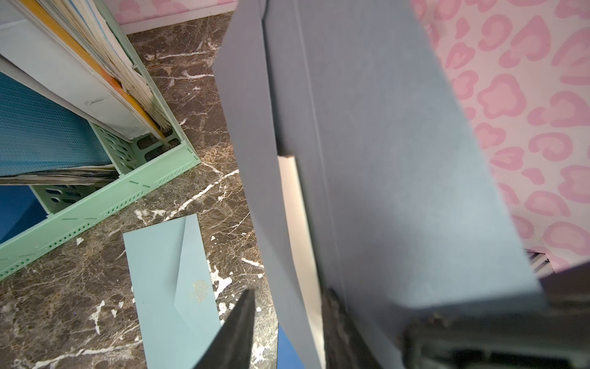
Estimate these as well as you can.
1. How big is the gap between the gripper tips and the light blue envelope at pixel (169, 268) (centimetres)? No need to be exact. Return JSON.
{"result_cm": 30}
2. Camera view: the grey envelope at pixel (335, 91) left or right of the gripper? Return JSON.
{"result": "right"}
